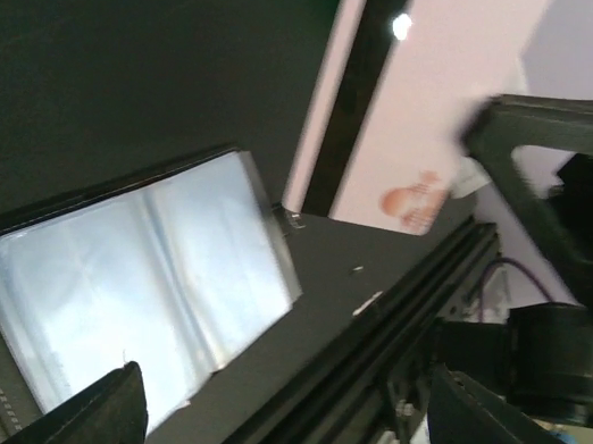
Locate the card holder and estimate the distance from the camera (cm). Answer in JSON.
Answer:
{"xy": [136, 292], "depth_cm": 18.0}

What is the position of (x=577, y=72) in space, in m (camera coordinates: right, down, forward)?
(0.346, -0.184, 0.560)

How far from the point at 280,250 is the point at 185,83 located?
0.102m

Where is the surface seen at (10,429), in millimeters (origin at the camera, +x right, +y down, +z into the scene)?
(-99, 72, 147)

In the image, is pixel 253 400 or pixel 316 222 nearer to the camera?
pixel 253 400

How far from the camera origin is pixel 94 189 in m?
0.182

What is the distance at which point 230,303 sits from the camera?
0.727ft

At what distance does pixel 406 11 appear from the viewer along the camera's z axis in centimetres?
12.2

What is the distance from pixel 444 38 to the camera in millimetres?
126

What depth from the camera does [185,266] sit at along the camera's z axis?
0.203 m

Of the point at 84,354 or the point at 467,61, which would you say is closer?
the point at 467,61

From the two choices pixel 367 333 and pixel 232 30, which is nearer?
pixel 232 30

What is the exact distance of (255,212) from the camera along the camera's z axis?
0.800 feet

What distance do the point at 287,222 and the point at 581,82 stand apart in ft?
1.591

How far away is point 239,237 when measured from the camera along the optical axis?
232 millimetres

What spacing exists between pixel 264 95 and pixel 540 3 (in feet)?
0.574

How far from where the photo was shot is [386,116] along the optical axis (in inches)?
5.44

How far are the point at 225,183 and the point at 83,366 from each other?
0.357 feet
